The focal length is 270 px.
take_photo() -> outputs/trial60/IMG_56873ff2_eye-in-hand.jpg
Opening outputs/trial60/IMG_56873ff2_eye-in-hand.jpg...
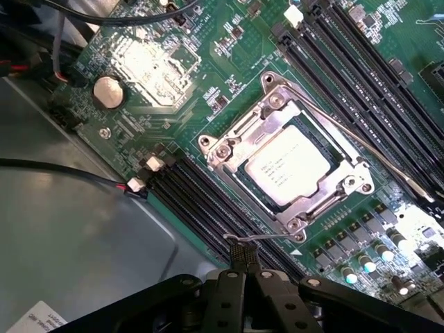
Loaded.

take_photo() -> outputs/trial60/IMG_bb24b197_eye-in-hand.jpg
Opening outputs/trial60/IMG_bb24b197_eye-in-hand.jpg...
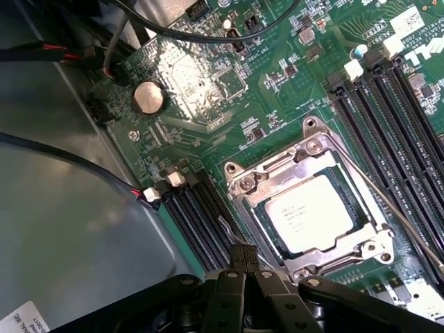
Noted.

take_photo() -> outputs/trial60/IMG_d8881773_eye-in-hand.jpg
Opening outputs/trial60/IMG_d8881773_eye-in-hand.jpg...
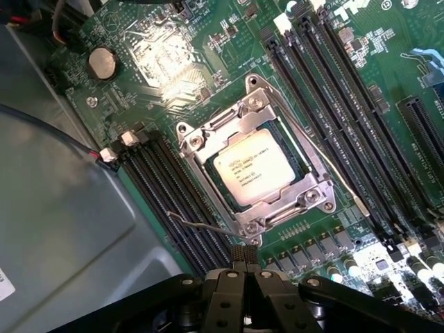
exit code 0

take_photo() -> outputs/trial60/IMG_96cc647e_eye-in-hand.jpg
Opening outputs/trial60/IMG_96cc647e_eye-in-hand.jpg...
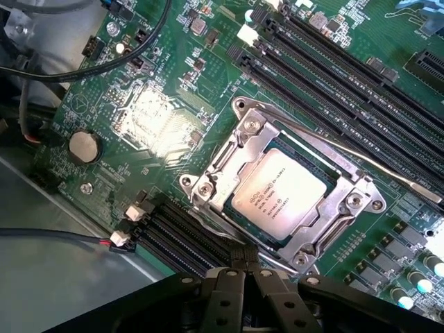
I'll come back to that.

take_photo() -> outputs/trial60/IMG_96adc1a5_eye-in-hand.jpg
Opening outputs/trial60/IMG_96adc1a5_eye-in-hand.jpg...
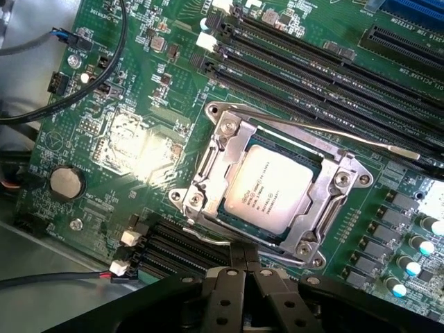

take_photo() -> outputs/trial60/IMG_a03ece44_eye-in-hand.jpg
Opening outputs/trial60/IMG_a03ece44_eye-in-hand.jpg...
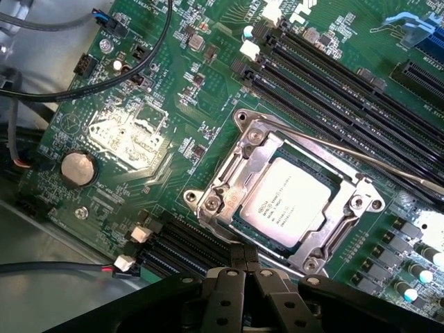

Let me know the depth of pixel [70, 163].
Pixel [70, 163] sits about 16.1 cm away.
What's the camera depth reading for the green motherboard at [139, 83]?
Maybe 14.4 cm.
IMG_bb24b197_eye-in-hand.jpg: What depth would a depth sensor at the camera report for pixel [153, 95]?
It's 17.0 cm away.
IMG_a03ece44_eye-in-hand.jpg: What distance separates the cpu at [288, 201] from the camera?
The camera is 15.4 cm from the cpu at [288, 201].
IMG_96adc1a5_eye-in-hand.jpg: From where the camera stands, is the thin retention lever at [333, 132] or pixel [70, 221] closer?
It's the thin retention lever at [333, 132].
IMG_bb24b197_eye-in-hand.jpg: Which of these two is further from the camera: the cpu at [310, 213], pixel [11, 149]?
It would be the cpu at [310, 213].
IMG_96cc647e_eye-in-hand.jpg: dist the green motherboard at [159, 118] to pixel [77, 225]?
Just about 8.7 cm.
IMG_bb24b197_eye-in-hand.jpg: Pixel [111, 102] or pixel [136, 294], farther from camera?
pixel [111, 102]
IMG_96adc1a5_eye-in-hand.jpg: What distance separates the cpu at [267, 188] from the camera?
About 14.9 cm.
